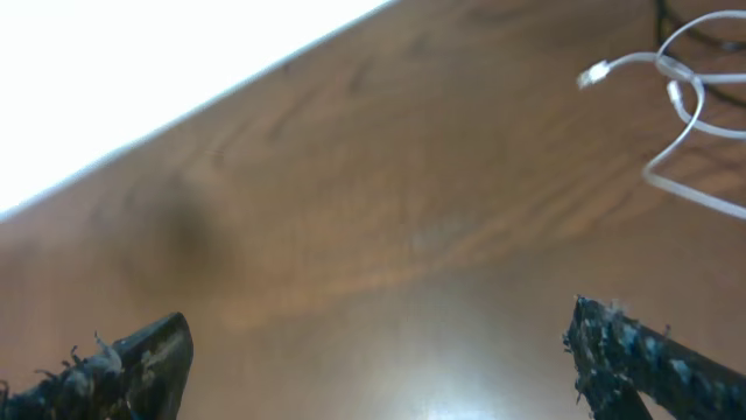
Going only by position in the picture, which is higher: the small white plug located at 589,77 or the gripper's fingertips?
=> the small white plug located at 589,77
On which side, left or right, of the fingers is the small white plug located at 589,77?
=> right
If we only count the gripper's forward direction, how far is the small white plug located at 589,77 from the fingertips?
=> ~349 mm
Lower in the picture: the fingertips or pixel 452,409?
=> pixel 452,409
